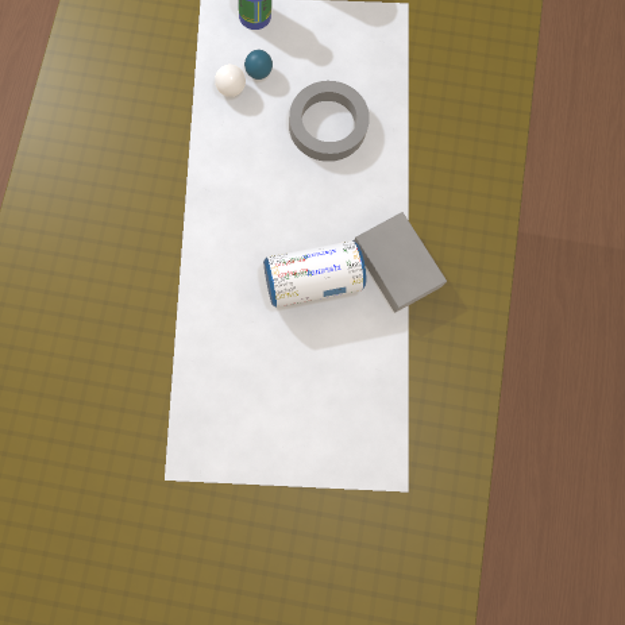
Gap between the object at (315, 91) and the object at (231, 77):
72 millimeters
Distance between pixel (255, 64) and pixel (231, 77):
41 millimeters
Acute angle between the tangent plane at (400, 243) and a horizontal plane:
0°
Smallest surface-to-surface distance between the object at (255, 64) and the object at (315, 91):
53 millimeters
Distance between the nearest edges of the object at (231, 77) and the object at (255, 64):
6 millimeters
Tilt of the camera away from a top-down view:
14°
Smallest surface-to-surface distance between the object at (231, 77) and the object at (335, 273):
247 millimeters
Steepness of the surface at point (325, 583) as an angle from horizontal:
0°
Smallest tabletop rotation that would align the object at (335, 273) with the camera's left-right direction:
12°
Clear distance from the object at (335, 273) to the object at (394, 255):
6 millimeters
